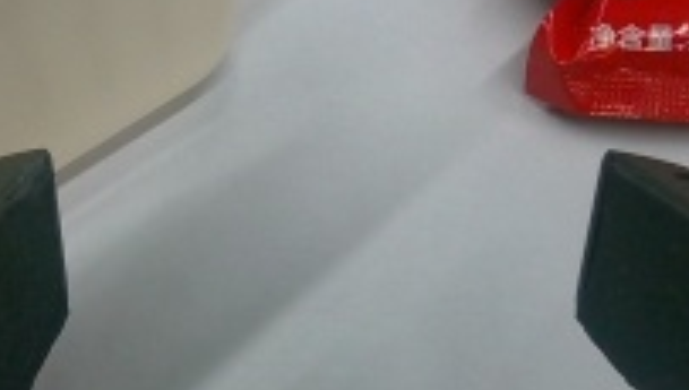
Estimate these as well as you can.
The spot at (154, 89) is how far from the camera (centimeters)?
16.9 cm
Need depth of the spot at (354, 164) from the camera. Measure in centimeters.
17.6 cm
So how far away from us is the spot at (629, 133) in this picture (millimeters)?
188 mm
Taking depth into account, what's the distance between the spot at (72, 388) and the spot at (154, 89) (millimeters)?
70 mm
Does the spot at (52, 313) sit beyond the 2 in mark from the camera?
yes
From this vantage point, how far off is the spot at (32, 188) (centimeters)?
9.1 cm
